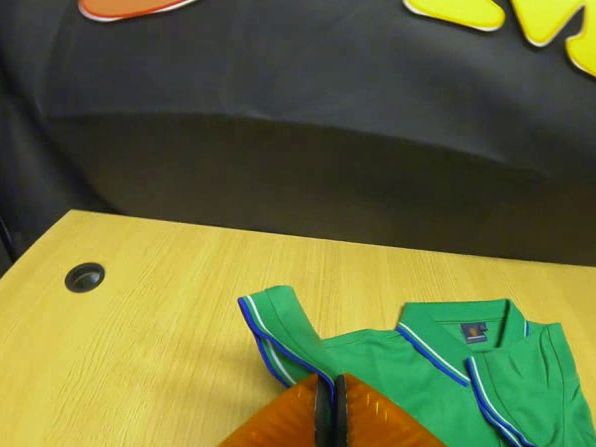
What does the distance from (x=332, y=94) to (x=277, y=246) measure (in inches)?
8.61

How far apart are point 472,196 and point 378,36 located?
9.87 inches

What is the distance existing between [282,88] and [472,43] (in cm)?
22.0

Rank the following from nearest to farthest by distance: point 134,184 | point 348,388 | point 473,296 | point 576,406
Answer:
point 348,388 < point 576,406 < point 473,296 < point 134,184

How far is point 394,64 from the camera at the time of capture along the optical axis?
29.1 centimetres

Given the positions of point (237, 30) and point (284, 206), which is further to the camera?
point (284, 206)

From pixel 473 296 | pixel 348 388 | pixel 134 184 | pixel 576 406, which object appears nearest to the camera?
pixel 348 388

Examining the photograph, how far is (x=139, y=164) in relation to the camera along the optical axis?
0.389 meters

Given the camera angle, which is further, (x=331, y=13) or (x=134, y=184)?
(x=134, y=184)

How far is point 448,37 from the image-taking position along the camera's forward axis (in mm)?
262

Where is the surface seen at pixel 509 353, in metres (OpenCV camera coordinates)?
(0.212, 0.149, 0.247)

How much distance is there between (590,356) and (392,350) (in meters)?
0.260

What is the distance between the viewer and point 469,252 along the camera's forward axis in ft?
1.371

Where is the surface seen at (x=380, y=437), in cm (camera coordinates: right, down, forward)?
(2.4, 7.8, 7.9)

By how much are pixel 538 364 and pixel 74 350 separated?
0.463 m

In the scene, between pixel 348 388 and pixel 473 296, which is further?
pixel 473 296

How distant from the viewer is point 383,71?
29.7cm

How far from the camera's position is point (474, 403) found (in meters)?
0.211

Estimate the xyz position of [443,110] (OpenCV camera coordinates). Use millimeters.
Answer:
(157, -146, 309)

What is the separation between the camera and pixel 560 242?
0.380m

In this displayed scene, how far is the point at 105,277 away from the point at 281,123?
0.281 metres

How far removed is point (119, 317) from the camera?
26.7 cm

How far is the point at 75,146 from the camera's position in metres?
0.379
